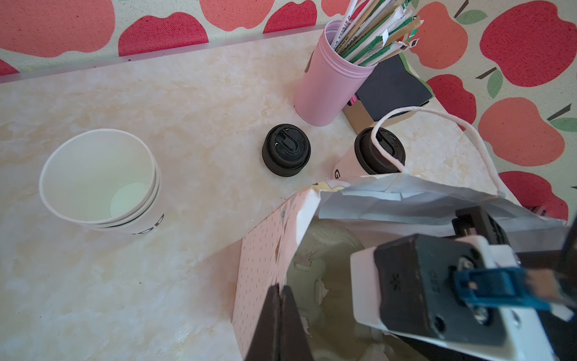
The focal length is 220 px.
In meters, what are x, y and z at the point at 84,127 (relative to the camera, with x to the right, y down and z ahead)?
(-0.329, -0.079, 0.331)

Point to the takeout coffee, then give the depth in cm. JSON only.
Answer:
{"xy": [372, 157], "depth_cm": 33.7}

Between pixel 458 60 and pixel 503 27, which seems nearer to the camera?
pixel 503 27

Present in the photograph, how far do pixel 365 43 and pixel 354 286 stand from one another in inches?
14.72

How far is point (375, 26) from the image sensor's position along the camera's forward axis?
1.148ft

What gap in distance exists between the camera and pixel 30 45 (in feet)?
1.064

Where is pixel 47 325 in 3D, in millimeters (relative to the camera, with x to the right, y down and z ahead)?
(-285, 160, 249)

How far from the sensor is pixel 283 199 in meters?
0.400

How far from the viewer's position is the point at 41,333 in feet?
0.804

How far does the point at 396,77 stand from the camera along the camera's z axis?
557 millimetres

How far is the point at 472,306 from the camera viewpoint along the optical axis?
0.290 ft

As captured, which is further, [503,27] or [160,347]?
[503,27]

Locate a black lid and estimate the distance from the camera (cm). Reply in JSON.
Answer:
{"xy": [286, 149], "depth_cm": 38.7}

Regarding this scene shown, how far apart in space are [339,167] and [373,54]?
0.180m

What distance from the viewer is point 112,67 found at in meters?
0.378

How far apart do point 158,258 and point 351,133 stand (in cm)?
44.2

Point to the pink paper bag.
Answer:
(262, 261)

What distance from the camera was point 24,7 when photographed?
288mm

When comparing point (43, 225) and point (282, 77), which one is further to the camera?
point (282, 77)

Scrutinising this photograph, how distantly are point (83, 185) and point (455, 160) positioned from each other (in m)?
0.761
